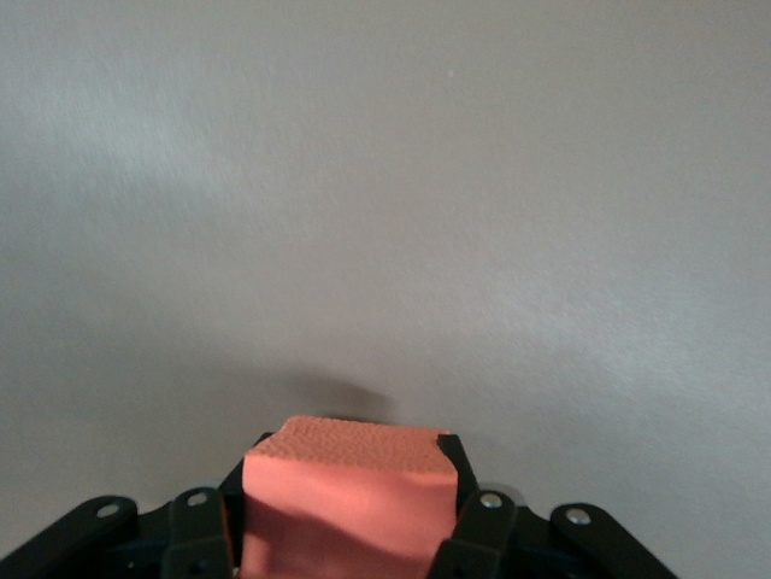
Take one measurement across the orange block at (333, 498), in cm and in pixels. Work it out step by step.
True size ≈ 5.4 cm
Edges: (246, 496), (455, 502)
Size in the image = √((455 − 246)² + (502 − 496)²) = 209 px
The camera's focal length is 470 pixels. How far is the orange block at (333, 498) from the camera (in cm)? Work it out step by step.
Distance = focal length × true size ÷ size in the image = 470 × 5.4 ÷ 209 = 12.1 cm
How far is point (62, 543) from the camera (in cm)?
9.5
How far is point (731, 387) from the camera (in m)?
0.22
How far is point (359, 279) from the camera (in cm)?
20.0
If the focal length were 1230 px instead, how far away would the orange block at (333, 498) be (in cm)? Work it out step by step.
Distance = focal length × true size ÷ size in the image = 1230 × 5.4 ÷ 209 = 31.8 cm
